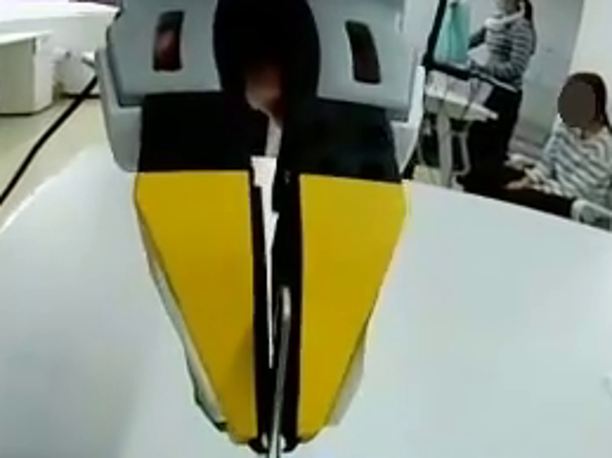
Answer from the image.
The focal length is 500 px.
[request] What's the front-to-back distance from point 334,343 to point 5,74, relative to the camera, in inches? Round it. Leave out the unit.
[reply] 133
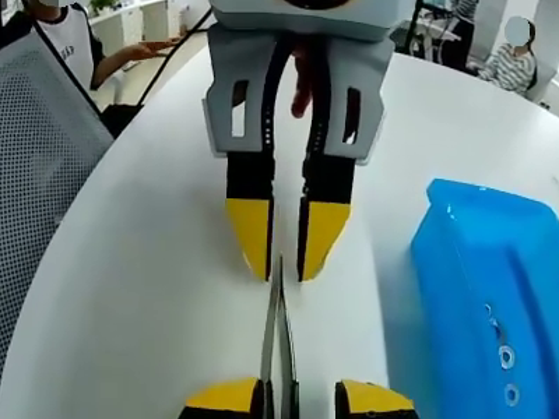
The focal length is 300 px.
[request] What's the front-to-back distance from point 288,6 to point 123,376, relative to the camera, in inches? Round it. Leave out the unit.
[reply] 1
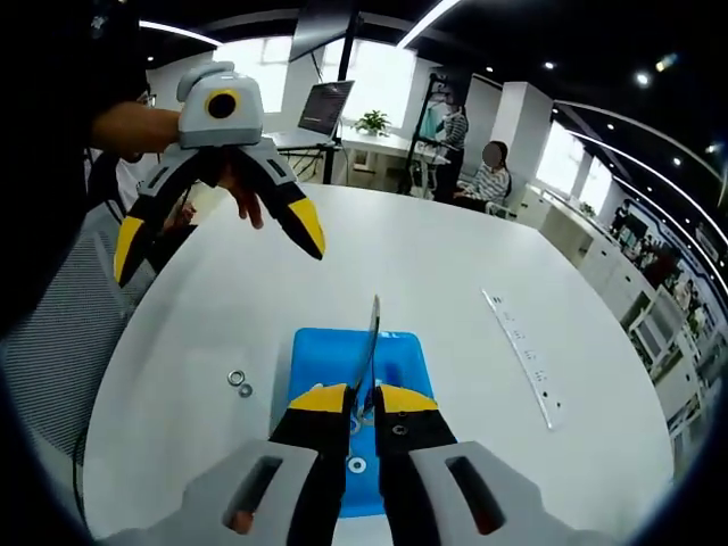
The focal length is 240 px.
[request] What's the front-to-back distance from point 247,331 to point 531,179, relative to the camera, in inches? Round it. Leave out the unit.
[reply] 120
